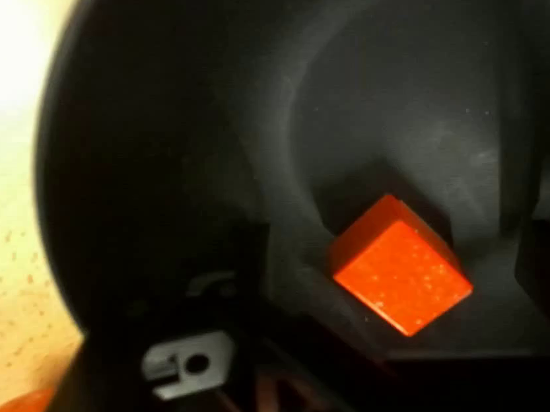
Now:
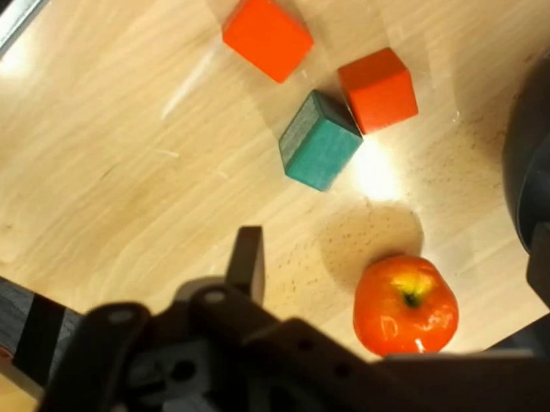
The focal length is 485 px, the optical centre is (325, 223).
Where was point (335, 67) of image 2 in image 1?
out of view
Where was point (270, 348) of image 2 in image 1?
on the gripper
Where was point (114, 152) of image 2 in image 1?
out of view
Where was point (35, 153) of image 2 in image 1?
out of view
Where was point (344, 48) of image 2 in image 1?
out of view
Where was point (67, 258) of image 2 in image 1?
out of view
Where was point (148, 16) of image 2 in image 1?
out of view
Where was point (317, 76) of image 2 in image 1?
out of view
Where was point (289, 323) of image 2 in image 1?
on the gripper
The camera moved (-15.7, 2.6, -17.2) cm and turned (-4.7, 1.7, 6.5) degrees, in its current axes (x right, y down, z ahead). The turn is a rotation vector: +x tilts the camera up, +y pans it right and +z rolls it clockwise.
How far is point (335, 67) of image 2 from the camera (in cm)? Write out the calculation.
Match in image 1: out of view, so can't triangulate
Estimated depth ≈ 26.8 cm
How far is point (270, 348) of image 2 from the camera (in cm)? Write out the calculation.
Match in image 1: it moves with the camera, so can't triangulate
Estimated depth ≈ 8.8 cm
